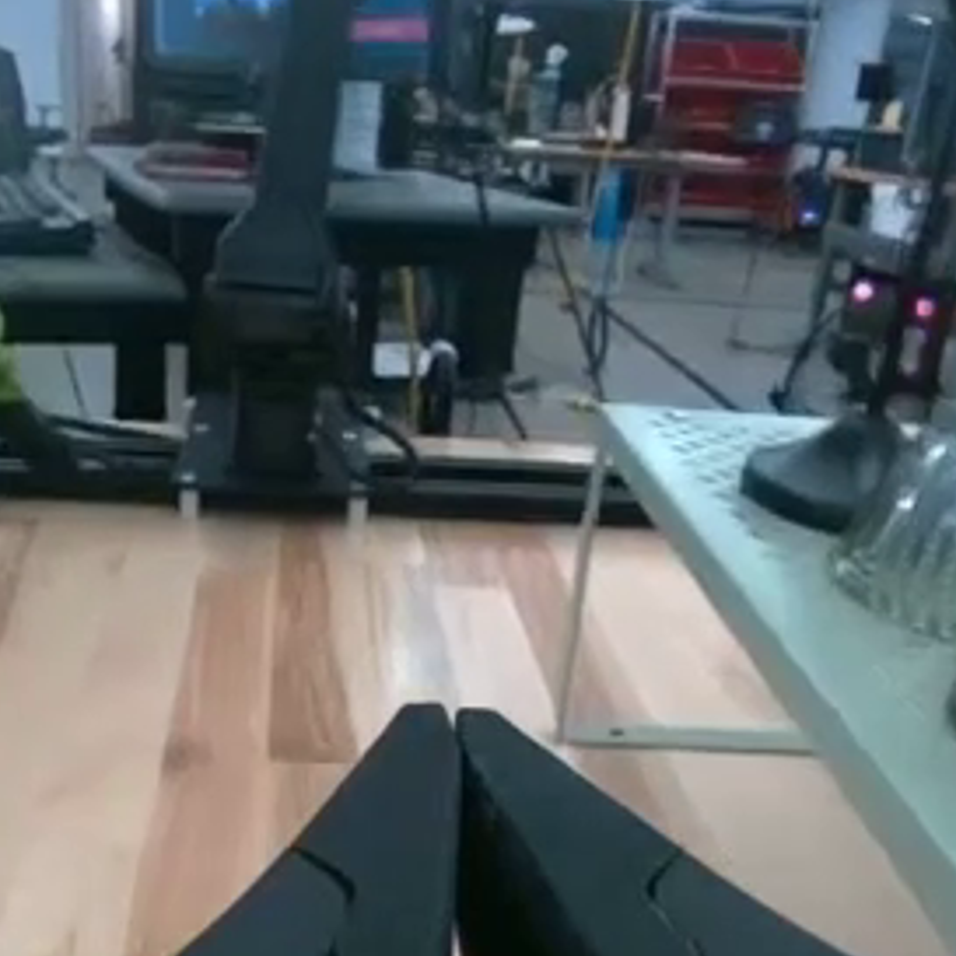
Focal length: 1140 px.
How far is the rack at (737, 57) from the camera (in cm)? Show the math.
Real span ~ 67.3 cm
Opposite edges: (713, 218), (736, 13)
Apparent span = sqrt((736 - 713)**2 + (218 - 13)**2) = 206 px
Distance = focal length * real span / apparent span = 1140 * 67.3 / 206 = 372.4 cm
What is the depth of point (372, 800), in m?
0.082
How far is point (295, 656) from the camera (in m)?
0.563
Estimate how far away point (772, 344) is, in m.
3.632
